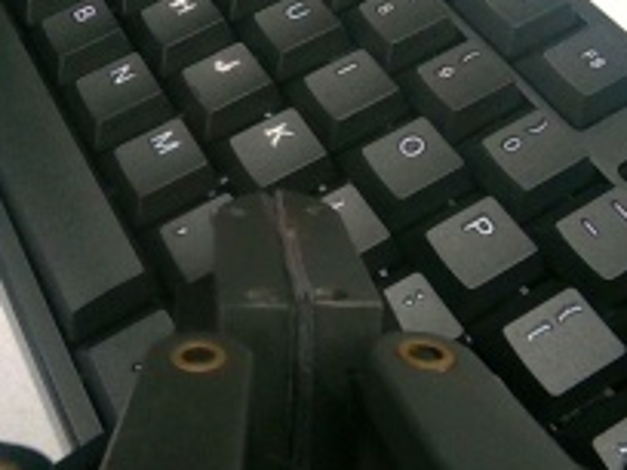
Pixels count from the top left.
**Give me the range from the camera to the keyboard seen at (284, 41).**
13.1 cm or so.

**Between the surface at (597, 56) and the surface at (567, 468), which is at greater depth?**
Farther: the surface at (597, 56)

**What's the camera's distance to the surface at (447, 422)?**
The depth is 6.4 cm.

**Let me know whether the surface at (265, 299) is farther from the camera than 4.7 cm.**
yes

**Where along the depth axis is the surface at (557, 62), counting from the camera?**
Depth: 13.0 cm.

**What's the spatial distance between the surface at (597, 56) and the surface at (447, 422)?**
Around 9.3 cm, point to point.

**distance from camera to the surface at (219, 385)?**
It's about 6.6 cm away.

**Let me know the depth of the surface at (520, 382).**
About 10.6 cm.

